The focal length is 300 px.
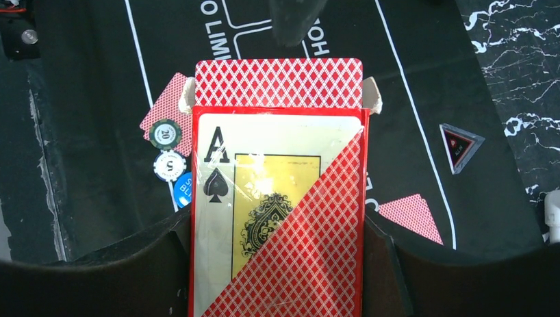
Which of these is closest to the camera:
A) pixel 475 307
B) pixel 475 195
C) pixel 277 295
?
pixel 475 307

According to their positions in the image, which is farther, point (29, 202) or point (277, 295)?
point (29, 202)

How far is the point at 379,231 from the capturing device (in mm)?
94

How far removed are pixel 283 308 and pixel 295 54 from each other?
0.36m

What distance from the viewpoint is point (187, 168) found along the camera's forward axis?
0.37m

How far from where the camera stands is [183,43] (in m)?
0.40

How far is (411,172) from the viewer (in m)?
0.40

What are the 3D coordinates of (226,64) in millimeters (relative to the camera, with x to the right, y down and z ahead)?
(-20, -36, 113)

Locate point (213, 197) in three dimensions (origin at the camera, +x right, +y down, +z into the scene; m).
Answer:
(-0.024, 0.014, 0.108)

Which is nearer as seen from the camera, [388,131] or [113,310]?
[113,310]

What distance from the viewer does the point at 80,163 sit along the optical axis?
363 mm

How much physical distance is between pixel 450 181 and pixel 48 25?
22.57 inches

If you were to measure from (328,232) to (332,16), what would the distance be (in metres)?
0.40

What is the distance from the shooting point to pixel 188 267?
10.7cm

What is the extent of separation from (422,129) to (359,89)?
34.7 cm

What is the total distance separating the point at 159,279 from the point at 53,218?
14.10 inches

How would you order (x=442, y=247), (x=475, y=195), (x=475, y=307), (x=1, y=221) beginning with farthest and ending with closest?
(x=475, y=195) > (x=1, y=221) > (x=442, y=247) > (x=475, y=307)

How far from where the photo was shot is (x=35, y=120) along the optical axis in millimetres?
366

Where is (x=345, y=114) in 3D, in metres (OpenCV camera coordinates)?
(0.024, -0.016, 0.108)

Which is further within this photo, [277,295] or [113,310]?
[277,295]

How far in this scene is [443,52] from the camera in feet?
1.42

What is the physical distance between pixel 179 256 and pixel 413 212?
1.194ft

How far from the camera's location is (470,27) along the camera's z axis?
44.5 centimetres
